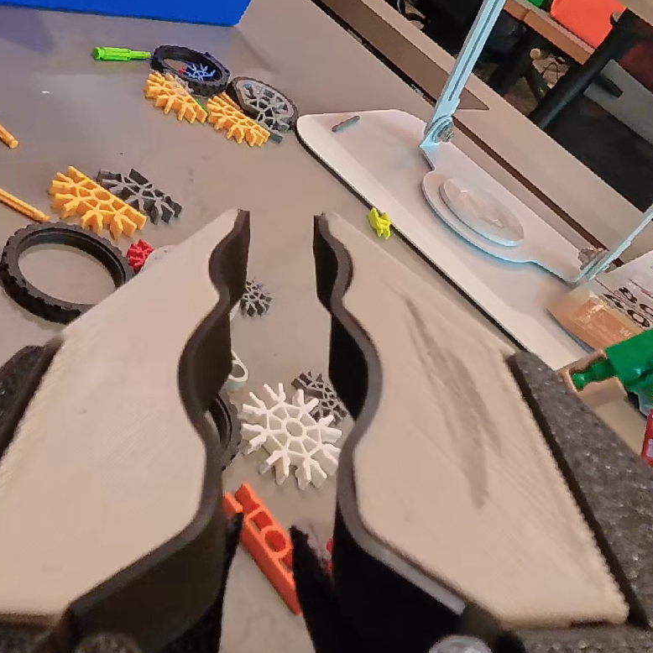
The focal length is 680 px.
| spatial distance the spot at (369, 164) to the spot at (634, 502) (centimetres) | 36.0 |
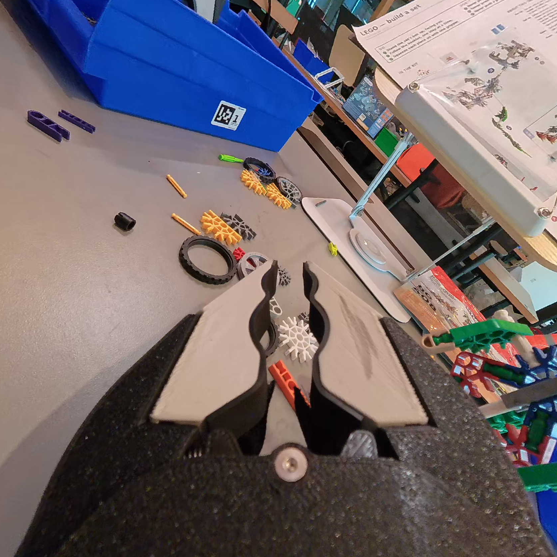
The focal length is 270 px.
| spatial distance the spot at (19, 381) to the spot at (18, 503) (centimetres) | 4.4 |
